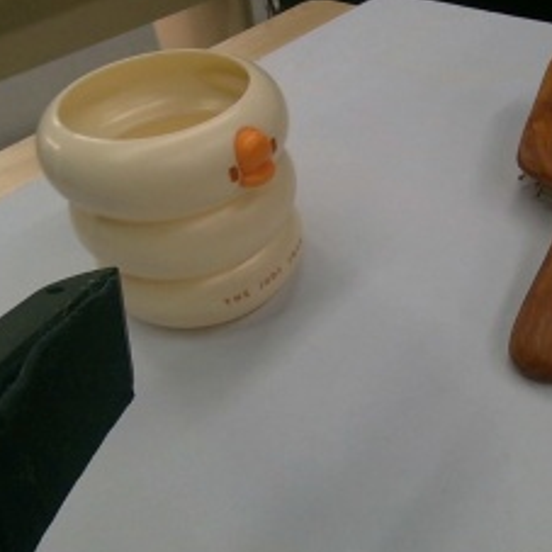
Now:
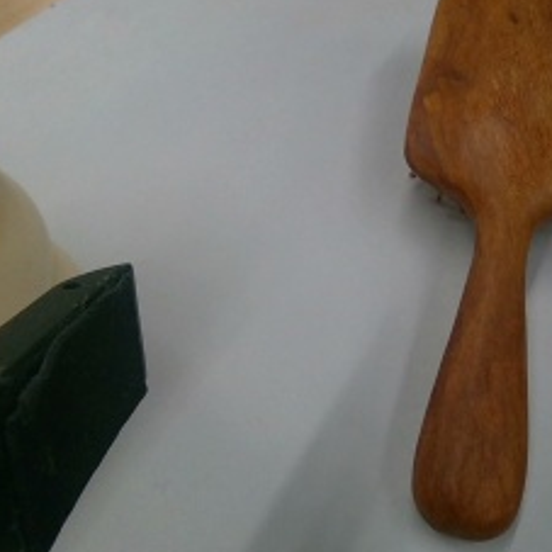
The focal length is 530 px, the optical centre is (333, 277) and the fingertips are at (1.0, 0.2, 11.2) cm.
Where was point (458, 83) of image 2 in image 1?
out of view
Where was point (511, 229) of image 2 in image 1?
out of view
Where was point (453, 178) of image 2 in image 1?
[551, 172]
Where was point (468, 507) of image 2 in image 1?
[546, 352]
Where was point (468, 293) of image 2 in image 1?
out of view
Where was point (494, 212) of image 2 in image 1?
out of view
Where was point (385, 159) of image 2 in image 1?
[500, 169]
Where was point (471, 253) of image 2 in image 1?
out of view
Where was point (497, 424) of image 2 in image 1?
out of view
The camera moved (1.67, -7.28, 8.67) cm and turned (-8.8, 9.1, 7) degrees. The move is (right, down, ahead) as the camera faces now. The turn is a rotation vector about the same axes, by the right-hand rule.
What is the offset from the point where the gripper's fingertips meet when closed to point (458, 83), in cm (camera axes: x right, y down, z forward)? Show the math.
In image 1: out of view, so can't triangulate
Depth ≈ 20.7 cm
Right of the camera = (x - centre x) * depth / focal length = (458 - 333) * 20.7 / 530 = 4.9 cm
Down from the camera = (y - centre y) * depth / focal length = (83 - 277) * 20.7 / 530 = -7.6 cm
From the fingertips = (right, down, depth) - fingertips = (4.9, -7.6, 20.7) - (1.0, 0.2, 11.2) = (3.9, -7.8, 9.5) cm
Between the fingers? no
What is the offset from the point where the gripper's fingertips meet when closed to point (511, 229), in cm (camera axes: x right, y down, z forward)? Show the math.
In image 1: out of view, so can't triangulate
Depth ≈ 17.8 cm
Right of the camera = (x - centre x) * depth / focal length = (511 - 333) * 17.8 / 530 = 6.0 cm
Down from the camera = (y - centre y) * depth / focal length = (229 - 277) * 17.8 / 530 = -1.6 cm
From the fingertips = (right, down, depth) - fingertips = (6.0, -1.6, 17.8) - (1.0, 0.2, 11.2) = (5.0, -1.8, 6.6) cm
Between the fingers? no
